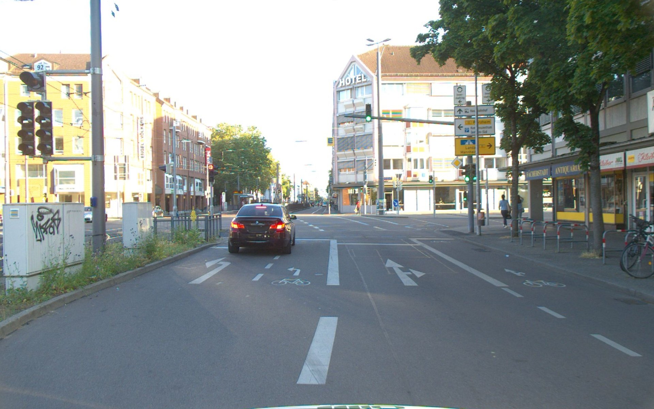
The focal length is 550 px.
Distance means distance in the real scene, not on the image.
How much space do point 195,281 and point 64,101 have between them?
65663mm

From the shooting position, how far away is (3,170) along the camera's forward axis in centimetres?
6863

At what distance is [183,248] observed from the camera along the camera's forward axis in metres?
17.0

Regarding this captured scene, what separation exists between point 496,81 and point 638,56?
1178 cm

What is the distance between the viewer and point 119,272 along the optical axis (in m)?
11.7

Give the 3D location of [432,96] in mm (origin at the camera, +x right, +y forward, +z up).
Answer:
(12819, 70260, 12734)

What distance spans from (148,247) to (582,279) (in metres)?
10.2

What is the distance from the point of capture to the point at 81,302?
867 cm

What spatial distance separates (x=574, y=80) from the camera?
11790 mm

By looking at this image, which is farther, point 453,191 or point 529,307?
point 453,191

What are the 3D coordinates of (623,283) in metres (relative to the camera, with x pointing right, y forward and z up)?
(5.56, 10.50, -1.50)

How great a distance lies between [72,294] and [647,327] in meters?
8.37

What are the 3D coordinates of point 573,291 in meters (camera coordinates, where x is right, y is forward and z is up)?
(4.46, 10.18, -1.59)

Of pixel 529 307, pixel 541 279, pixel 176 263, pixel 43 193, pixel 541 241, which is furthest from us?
pixel 43 193

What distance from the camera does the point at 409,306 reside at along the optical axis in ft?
28.4

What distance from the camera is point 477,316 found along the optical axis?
7.89 metres

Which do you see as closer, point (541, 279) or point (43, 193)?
point (541, 279)

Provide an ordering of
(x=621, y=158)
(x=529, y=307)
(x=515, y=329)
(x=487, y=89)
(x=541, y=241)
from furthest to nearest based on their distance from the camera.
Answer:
(x=487, y=89) > (x=541, y=241) > (x=621, y=158) > (x=529, y=307) > (x=515, y=329)

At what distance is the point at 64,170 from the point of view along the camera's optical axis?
67.4 metres

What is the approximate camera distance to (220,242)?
20.2 m

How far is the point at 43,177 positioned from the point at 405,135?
45.4m

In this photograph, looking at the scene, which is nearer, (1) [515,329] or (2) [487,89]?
(1) [515,329]

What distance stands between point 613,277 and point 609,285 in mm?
872
